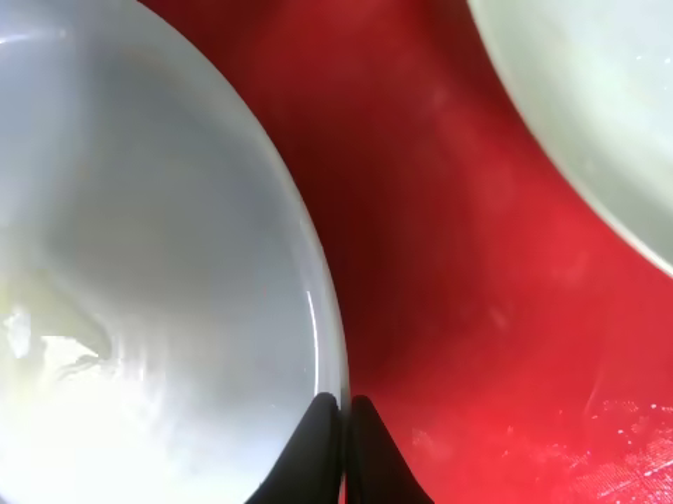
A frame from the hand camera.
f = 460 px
Q: What's the range from the camera to the spot at pixel (522, 174)?
[1] 9.5 centimetres
[2] 6.4 centimetres
[3] 4.3 centimetres
[4] 2.9 centimetres
A: 1
Q: Nearer to camera: the spot at pixel (115, 139), or the spot at pixel (579, 51)?
[1] the spot at pixel (115, 139)
[2] the spot at pixel (579, 51)
A: 2
Q: Identify the one closer to the camera: the spot at pixel (356, 480) or the spot at pixel (397, 65).
[1] the spot at pixel (397, 65)
[2] the spot at pixel (356, 480)
A: 2
Q: Quick one: depth of the spot at pixel (432, 329)?
[1] 19.4 centimetres
[2] 5.7 centimetres
[3] 10.6 centimetres
A: 3
